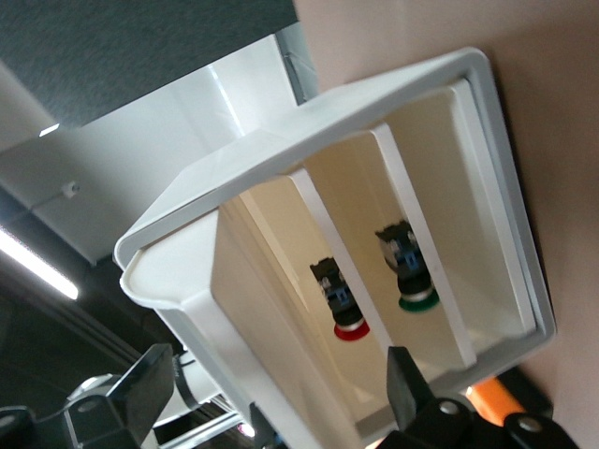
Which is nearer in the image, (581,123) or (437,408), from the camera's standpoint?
(437,408)

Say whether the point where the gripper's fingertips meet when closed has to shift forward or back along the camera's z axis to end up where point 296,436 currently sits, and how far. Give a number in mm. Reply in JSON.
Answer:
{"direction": "forward", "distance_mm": 44}

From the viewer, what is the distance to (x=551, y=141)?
243mm

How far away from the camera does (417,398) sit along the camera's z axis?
11.5 cm

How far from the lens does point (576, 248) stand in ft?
0.885

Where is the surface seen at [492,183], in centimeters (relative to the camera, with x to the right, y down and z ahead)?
(15.2, -3.6, 28.8)

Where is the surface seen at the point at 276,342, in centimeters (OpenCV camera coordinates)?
(-1.6, 7.0, 22.2)

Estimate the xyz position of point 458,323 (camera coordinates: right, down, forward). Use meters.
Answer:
(0.141, 0.086, 0.327)

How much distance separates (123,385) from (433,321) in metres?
0.304

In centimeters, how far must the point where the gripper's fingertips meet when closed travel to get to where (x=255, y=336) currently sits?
3.0

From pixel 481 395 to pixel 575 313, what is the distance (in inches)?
8.45

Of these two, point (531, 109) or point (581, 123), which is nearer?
point (581, 123)

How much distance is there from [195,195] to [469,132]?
20.9cm

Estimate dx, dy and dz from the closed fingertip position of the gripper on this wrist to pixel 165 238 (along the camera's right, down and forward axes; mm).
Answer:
(-84, -56, 85)

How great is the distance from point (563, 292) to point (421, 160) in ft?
0.546

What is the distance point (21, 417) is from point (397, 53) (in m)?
0.406

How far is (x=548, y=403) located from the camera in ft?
1.411

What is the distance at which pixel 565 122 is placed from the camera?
8.90 inches

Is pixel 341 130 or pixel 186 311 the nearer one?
pixel 186 311

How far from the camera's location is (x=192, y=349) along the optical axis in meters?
0.271

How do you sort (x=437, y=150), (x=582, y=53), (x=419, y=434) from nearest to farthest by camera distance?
(x=419, y=434), (x=582, y=53), (x=437, y=150)

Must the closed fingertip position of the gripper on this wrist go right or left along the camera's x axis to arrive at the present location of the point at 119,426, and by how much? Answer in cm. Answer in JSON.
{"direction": "left", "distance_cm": 3.6}

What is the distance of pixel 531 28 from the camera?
21.8 centimetres

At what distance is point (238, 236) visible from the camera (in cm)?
28.9

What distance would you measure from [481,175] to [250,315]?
0.696 ft

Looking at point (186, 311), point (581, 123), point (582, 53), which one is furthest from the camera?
point (581, 123)

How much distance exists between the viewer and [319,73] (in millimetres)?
666
